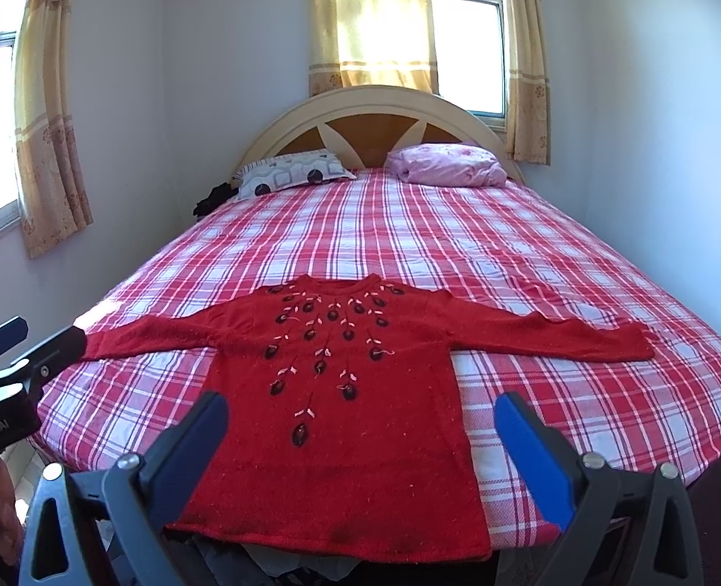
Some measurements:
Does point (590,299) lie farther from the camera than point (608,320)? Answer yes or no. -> Yes
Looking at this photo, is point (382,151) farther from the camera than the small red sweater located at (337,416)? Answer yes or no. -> Yes
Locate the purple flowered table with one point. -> The camera can't see the purple flowered table from here.
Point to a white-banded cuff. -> I can't spot any white-banded cuff.
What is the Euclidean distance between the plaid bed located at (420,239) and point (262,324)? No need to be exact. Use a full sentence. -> The distance of the plaid bed located at (420,239) from point (262,324) is about 52 cm.
